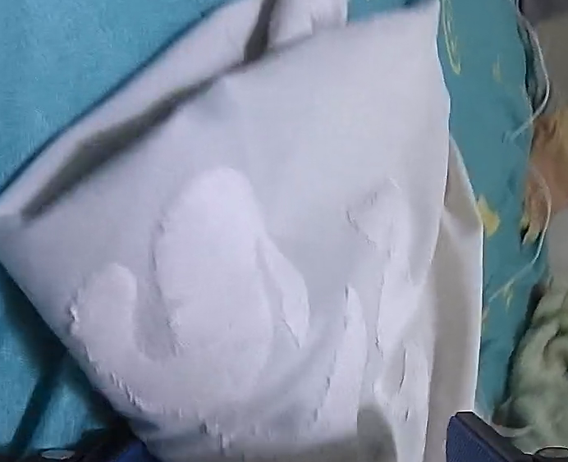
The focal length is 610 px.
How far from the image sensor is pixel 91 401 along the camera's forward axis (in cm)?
13.3

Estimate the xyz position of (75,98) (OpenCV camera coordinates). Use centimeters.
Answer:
(-4.9, -3.2, 13.7)

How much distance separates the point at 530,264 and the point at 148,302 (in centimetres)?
101.3

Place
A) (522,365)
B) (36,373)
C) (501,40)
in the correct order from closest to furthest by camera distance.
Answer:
1. (36,373)
2. (501,40)
3. (522,365)

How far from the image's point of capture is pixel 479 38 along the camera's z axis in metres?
0.60

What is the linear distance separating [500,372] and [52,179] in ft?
2.60

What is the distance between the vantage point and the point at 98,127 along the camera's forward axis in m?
0.14

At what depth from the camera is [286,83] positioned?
0.15 meters

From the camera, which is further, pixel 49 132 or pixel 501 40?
pixel 501 40

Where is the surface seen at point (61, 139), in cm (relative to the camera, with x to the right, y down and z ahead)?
(-5.0, -2.1, 13.1)

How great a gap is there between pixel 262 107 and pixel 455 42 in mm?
418

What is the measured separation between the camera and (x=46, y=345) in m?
0.13

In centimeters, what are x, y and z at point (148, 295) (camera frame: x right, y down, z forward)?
(-2.7, 1.3, 11.9)

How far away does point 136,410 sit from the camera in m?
0.12

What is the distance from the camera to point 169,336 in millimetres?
122

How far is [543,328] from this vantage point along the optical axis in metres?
0.92

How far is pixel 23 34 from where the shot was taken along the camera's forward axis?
0.12m

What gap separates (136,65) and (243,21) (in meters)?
0.04

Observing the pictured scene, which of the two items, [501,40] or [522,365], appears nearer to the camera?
[501,40]

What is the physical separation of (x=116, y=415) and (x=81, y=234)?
0.05 metres

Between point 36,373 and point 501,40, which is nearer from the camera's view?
point 36,373

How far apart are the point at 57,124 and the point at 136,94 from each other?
0.073 ft

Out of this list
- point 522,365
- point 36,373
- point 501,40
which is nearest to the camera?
point 36,373
